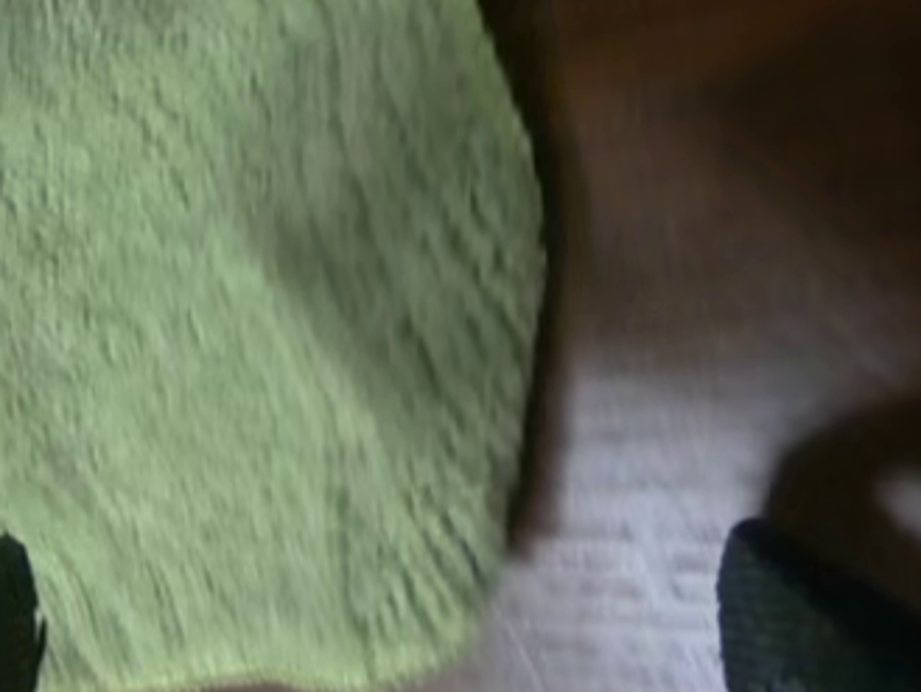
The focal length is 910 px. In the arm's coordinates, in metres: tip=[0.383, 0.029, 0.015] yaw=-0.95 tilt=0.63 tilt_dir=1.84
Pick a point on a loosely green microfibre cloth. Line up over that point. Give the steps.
Loosely green microfibre cloth: pixel (65, 29)
Going straight down, the gripper lands at: (448, 522)
Offset right in the image ≈ -0.061 m
Offset up in the image ≈ 0.059 m
Image right, in the arm's axes = (cos(yaw), sin(yaw)) = (cos(-0.95), sin(-0.95)) = (0.582, -0.813)
Image up, in the arm's axes = (-sin(yaw), cos(yaw)) = (0.813, 0.582)
Move = offset right * image right + offset up * image up = -0.061 * (0.582, -0.813) + 0.059 * (0.813, 0.582) = (0.012, 0.084) m
Goal = tip + move = (0.383, 0.029) + (0.012, 0.084) = (0.395, 0.113) m
Distance to move = sqrt(0.012^2 + 0.084^2) = 0.085 m
Lined up to begin with (within 0.02 m)? 0.085 >= 0.02, so no
